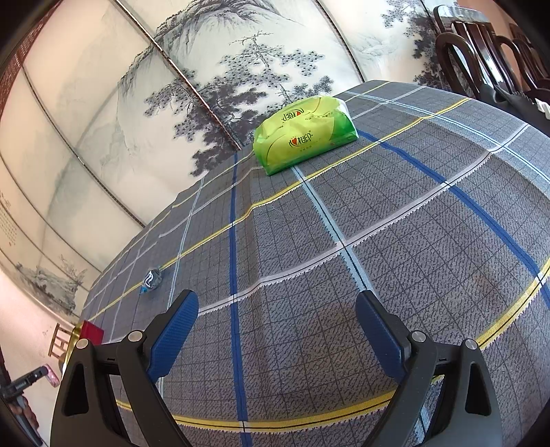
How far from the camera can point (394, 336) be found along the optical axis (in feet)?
0.214

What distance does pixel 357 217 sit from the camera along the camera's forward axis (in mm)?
163

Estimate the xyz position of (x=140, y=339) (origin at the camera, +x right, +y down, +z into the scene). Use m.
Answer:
(-0.053, 0.042, 0.062)

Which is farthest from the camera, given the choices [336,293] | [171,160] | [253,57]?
[171,160]

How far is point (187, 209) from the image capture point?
1.358 ft

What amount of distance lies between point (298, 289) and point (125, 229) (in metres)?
0.877

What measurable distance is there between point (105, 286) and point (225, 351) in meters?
0.609

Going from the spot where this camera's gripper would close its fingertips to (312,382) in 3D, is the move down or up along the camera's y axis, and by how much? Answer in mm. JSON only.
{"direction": "down", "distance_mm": 50}

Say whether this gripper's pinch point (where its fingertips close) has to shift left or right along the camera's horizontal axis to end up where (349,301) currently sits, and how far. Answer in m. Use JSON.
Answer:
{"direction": "right", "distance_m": 0.045}

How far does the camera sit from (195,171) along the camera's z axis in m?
0.643

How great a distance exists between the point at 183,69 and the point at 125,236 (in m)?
0.701

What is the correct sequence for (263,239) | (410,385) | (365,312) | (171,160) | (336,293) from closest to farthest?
(410,385) → (365,312) → (336,293) → (263,239) → (171,160)

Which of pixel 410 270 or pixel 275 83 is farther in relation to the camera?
pixel 275 83

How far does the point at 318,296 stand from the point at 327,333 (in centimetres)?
2.8

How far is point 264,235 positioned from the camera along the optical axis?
8.20 inches

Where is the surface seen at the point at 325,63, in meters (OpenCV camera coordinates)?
(0.158, -0.538, 0.499)

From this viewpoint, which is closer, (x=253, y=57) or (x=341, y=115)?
(x=341, y=115)

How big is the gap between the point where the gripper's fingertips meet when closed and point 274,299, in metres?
0.027

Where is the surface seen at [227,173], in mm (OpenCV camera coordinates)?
(-103, -125, 424)

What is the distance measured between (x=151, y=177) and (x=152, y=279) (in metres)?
0.509

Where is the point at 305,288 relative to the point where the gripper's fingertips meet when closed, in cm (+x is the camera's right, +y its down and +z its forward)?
(2.0, 0.3, 1.9)

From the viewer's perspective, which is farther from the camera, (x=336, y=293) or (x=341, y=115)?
(x=341, y=115)

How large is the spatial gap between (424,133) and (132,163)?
2.558 feet

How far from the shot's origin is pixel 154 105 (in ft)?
1.559

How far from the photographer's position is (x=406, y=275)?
0.111 metres

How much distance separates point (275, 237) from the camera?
200 mm

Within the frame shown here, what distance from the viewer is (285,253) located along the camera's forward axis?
0.593ft
